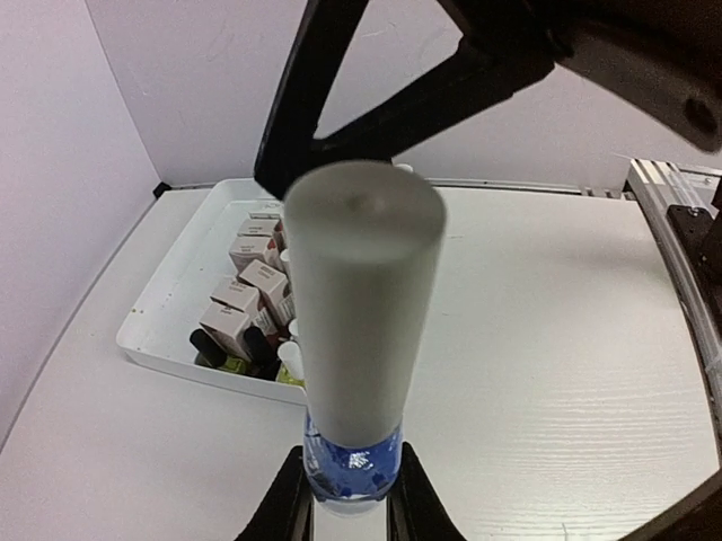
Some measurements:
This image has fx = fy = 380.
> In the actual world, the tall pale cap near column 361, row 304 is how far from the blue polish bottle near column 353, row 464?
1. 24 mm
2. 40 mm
2. 40 mm
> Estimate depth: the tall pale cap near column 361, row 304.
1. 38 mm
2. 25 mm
1. 38 mm
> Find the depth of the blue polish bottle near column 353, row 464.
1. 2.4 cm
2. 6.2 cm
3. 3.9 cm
2. 6.2 cm
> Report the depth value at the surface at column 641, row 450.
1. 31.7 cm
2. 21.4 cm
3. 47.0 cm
2. 21.4 cm
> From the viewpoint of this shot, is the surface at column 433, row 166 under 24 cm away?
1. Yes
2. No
2. No
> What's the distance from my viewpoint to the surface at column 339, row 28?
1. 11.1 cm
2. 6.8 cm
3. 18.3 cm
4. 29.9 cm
2. 6.8 cm
